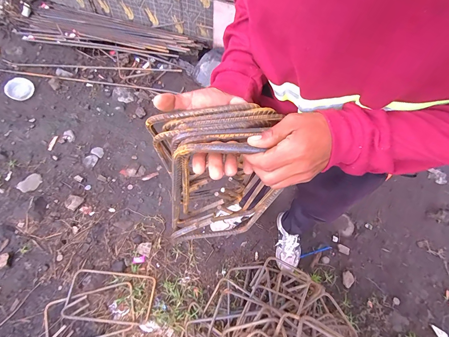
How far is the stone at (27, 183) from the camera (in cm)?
123.4
